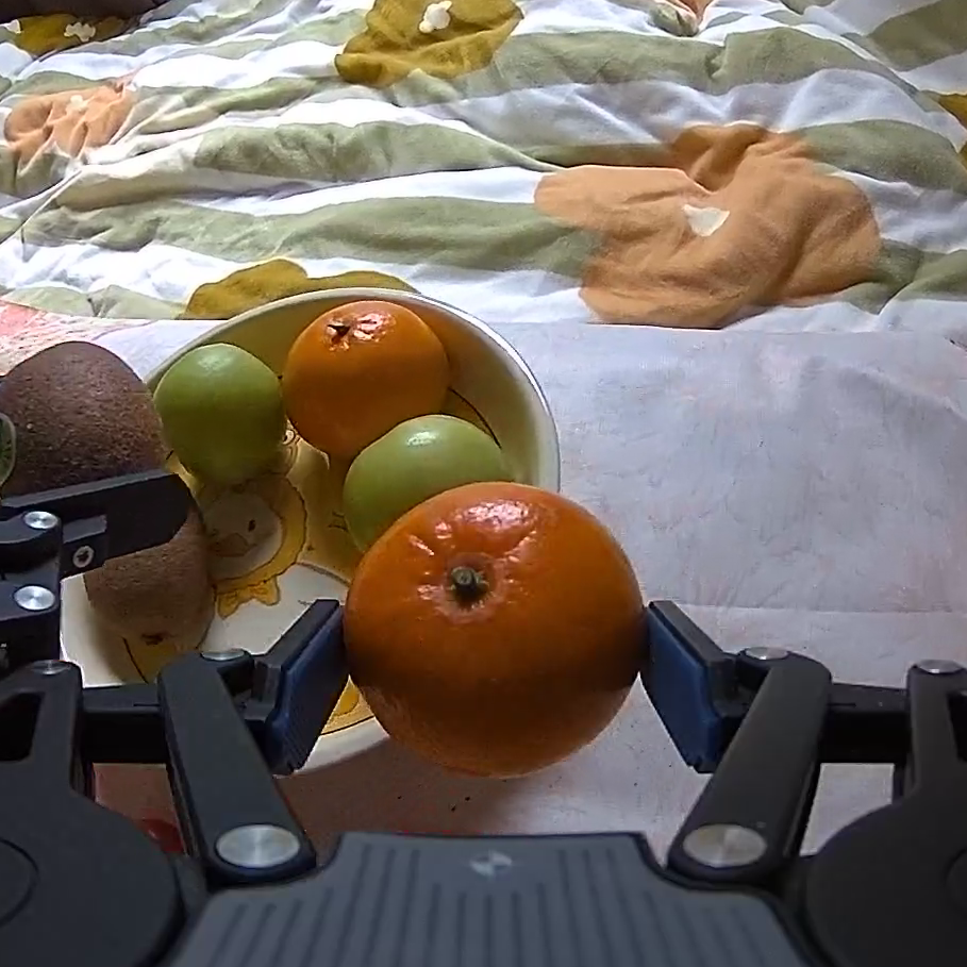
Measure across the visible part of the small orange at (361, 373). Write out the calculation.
Real size ≈ 6.2 cm
Opposite edges: (287, 413), (435, 334)
Size in pixels = √((435 - 287)² + (413 - 334)²) = 168 px
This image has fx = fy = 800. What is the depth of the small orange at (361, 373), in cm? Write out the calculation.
Distance = focal length × real size / size in pixels = 800 × 6.2 / 168 = 29.5 cm
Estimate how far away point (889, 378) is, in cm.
28.1
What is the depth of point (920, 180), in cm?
56.7
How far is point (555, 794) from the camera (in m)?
0.22
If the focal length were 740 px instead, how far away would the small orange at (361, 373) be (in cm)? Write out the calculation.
Distance = focal length × real size / size in pixels = 740 × 6.2 / 168 = 27.3 cm
